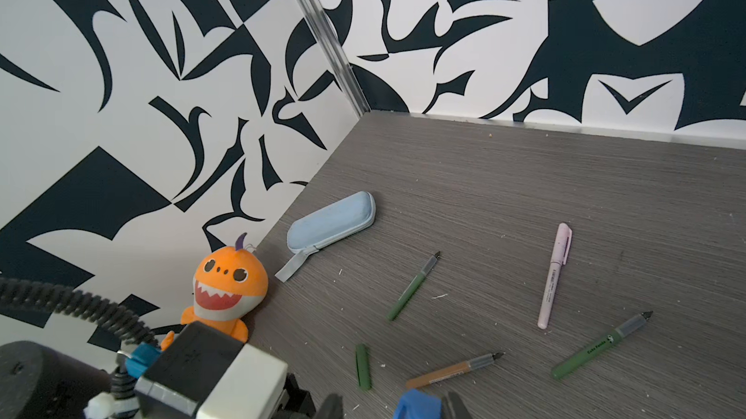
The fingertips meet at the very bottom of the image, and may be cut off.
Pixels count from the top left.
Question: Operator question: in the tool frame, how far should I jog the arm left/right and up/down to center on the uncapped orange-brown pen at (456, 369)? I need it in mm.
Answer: The gripper should go 68mm right and 220mm down.

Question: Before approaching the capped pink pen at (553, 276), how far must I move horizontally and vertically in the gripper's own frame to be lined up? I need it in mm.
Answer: Go 191mm right and 135mm down.

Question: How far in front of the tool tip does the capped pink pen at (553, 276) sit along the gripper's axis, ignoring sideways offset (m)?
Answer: 0.262m or so.

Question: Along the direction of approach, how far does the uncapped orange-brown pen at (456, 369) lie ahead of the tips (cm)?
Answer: Roughly 20.3cm ahead of the tips.

